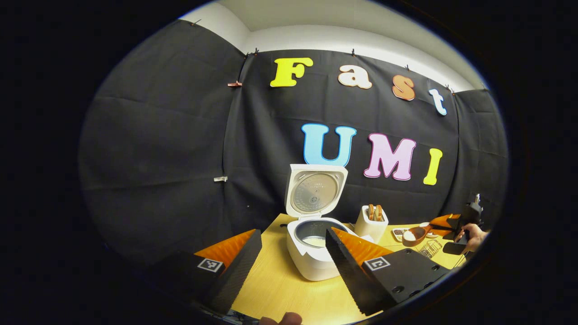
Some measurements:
> How do the white rice cooker near x=311, y=255 and the white chopstick holder near x=371, y=223 compare, which is closer to the camera?
The white rice cooker.
> From the camera's point of view, is the spot at pixel x=172, y=180 or the spot at pixel x=323, y=266 farther away?
The spot at pixel x=172, y=180.
> What distance separates the spot at pixel x=174, y=189 from the camera?
Approximately 54.9 cm.
> From the camera, how far is the spot at pixel x=379, y=159?
Approximately 77.6 cm.
> Range to the spot at pixel x=288, y=164?
Approximately 91.3 cm.
> What depth does the camera see the spot at pixel x=206, y=256 at?
Approximately 7.5 cm.
